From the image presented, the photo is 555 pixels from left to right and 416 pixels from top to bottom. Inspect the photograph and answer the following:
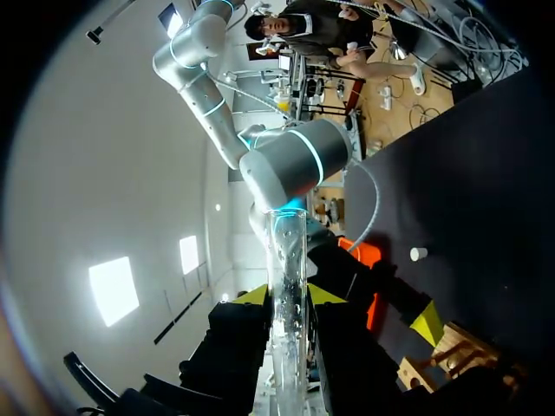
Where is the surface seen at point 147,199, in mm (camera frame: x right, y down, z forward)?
(-1766, -221, 1851)

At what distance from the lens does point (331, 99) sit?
290.6cm

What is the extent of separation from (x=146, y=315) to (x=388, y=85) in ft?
11.777

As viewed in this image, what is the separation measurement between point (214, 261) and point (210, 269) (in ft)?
1.035

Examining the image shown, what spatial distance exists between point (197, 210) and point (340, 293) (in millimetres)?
3715

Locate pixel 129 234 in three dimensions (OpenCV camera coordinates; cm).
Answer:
(-174.6, 19.3, 148.8)

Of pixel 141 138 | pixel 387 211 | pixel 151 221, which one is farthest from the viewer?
pixel 151 221

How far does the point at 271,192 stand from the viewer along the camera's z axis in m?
0.244

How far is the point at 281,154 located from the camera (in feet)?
0.778

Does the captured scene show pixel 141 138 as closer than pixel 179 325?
Yes

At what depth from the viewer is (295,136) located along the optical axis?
0.800ft

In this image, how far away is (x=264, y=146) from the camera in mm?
247

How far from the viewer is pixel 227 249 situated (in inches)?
199.29

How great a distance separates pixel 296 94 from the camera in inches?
76.95

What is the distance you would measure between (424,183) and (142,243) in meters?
2.487

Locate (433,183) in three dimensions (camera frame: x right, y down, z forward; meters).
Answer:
(0.232, -0.054, 0.221)

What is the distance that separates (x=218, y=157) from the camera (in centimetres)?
437.0

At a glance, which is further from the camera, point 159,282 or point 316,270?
point 159,282

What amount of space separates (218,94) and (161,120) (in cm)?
245.2

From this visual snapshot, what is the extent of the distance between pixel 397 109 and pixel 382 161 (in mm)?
1335

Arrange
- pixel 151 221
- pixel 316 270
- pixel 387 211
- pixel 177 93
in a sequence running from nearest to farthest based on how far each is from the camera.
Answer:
pixel 316 270 < pixel 387 211 < pixel 151 221 < pixel 177 93

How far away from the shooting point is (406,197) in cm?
30.0

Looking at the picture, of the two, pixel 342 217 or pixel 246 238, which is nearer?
pixel 342 217
